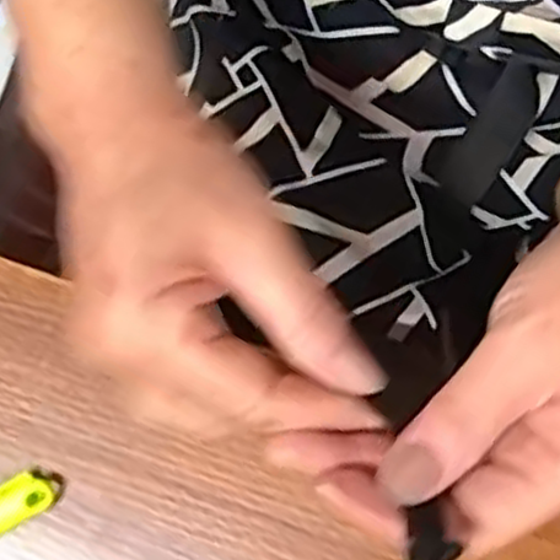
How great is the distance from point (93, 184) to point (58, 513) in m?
0.163

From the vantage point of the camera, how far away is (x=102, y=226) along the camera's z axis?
0.928ft

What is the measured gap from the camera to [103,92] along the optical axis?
0.296 meters

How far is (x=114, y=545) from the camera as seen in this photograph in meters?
0.383

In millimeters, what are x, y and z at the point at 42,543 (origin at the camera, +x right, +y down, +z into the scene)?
(-97, 109, 389)

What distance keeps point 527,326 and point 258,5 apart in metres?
0.255

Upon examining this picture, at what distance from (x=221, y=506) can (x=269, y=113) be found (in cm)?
20.6

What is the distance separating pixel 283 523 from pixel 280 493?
0.51 inches

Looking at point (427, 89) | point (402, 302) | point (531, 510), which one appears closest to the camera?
point (531, 510)

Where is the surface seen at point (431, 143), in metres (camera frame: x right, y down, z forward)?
(0.075, -0.068, 0.437)

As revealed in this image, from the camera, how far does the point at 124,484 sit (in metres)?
0.385

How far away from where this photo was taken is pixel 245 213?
0.941 ft

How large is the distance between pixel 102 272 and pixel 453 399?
0.114m

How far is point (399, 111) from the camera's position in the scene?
17.25 inches

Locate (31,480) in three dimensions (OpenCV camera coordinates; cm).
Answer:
(-10.1, 8.2, 38.3)

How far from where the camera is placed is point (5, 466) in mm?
392

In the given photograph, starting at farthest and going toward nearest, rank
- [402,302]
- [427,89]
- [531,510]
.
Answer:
1. [402,302]
2. [427,89]
3. [531,510]

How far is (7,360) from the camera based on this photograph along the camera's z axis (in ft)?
1.304

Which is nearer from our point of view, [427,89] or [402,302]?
[427,89]

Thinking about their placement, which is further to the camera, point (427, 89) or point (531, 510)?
point (427, 89)

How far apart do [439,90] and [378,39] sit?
0.125ft

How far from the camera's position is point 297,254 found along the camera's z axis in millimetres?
293
